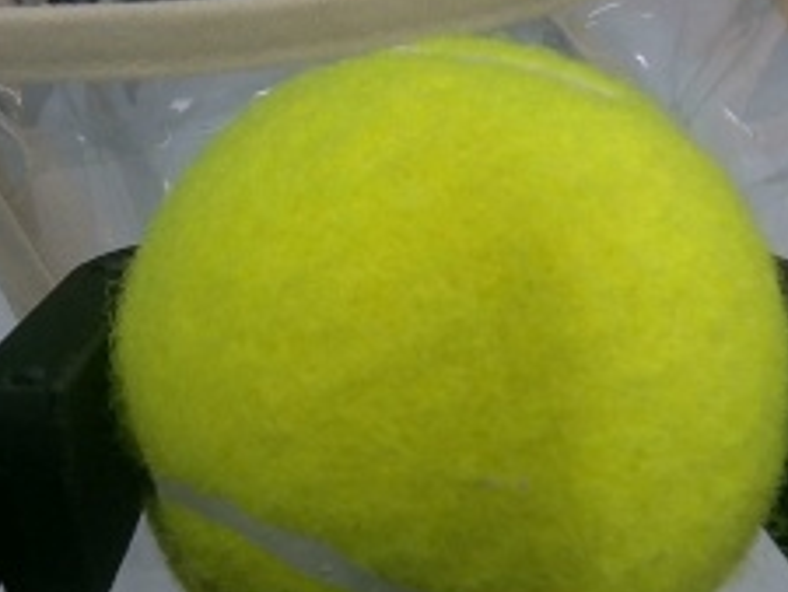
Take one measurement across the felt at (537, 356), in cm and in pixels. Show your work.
Real size ≈ 6.3 cm
Edge pixels: (152, 473), (778, 283)
Size in pixels = √((778 − 152)² + (473 − 283)²) = 654 px
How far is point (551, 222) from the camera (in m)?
0.064
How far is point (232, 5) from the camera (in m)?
0.095
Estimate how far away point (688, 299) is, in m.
0.066
